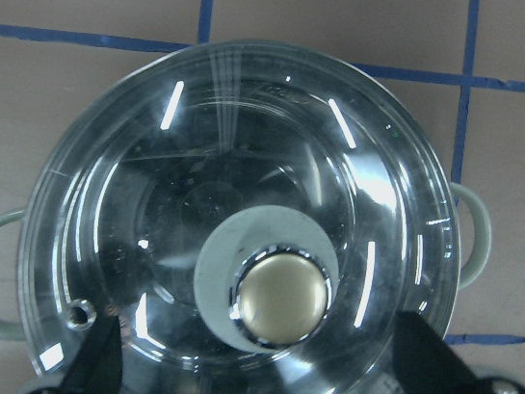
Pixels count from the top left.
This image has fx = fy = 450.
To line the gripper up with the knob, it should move 14 mm to the right and 1 mm up.
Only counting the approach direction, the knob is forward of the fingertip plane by 25 mm.
